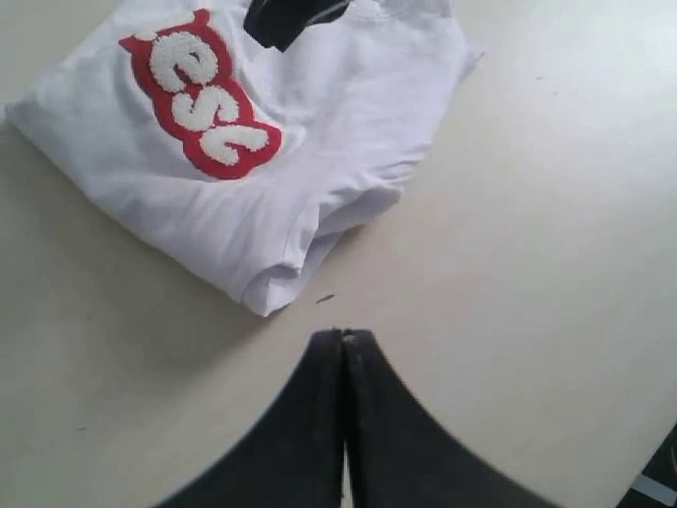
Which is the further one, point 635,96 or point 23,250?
point 635,96

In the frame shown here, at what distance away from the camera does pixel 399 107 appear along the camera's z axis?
0.391 meters

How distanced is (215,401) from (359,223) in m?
0.149

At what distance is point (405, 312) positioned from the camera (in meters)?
0.357

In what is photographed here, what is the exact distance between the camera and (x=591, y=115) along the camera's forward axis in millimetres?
448

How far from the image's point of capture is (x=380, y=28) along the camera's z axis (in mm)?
431

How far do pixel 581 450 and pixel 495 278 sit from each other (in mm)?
121

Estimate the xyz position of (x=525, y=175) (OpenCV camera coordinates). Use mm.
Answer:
(150, -44, 415)

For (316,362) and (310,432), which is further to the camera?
(316,362)

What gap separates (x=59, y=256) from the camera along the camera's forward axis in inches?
13.34

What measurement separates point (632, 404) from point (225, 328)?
276 mm

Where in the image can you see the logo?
[202, 95]

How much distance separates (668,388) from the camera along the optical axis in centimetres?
36.2

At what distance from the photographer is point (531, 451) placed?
1.091 ft

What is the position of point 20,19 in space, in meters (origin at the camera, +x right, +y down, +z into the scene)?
(-0.244, -0.163, 0.405)

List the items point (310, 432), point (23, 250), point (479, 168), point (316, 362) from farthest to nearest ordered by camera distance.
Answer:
point (479, 168) > point (23, 250) > point (316, 362) > point (310, 432)

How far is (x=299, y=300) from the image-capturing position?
349 millimetres

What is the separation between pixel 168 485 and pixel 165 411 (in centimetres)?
4.0
